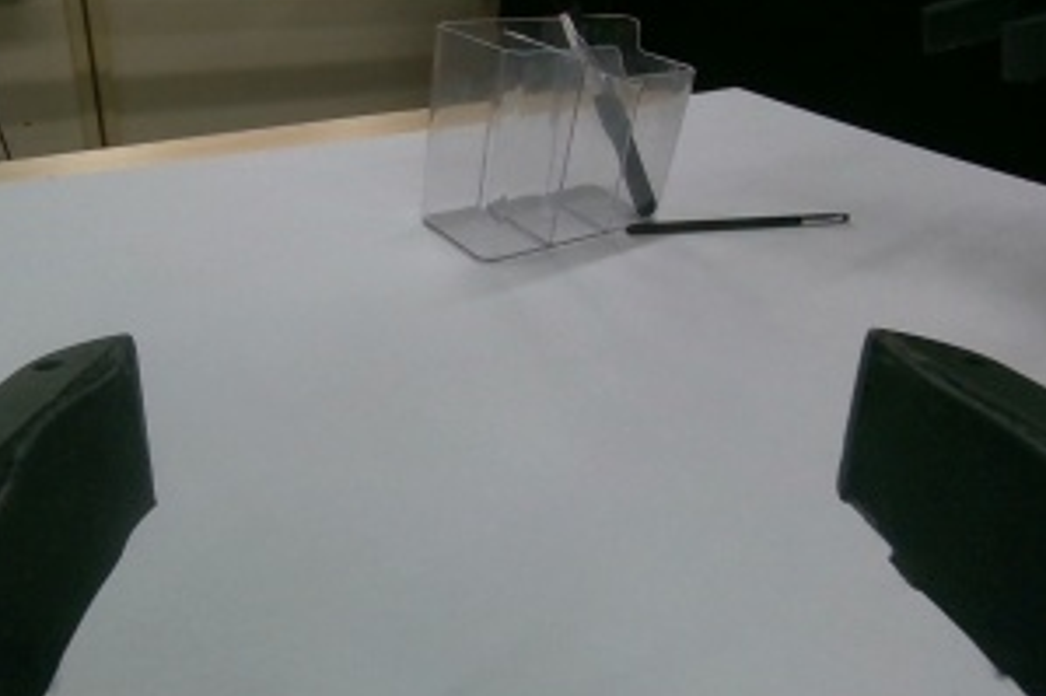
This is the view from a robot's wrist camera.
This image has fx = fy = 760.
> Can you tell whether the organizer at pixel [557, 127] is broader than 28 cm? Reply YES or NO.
NO.
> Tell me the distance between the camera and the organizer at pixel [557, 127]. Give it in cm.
34.5 cm.
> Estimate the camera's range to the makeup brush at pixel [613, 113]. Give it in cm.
36.0 cm.
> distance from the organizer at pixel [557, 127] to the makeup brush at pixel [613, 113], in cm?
3.4 cm.
